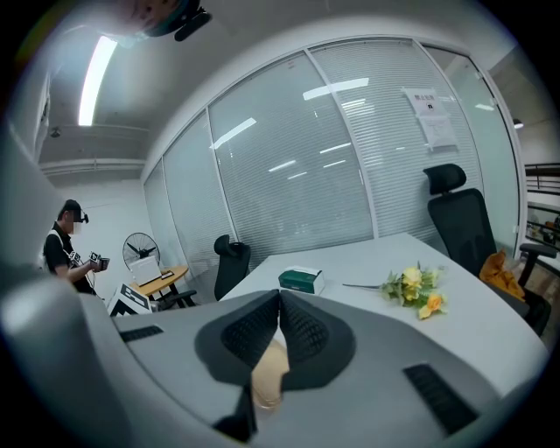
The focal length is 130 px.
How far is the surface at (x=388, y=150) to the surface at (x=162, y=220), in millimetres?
2787 mm
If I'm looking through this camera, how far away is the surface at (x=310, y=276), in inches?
17.4 in
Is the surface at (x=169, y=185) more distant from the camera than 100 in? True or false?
False
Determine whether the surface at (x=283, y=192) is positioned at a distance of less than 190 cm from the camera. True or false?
True
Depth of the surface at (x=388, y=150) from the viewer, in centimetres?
63.5 cm
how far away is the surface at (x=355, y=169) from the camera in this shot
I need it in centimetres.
73.7 cm
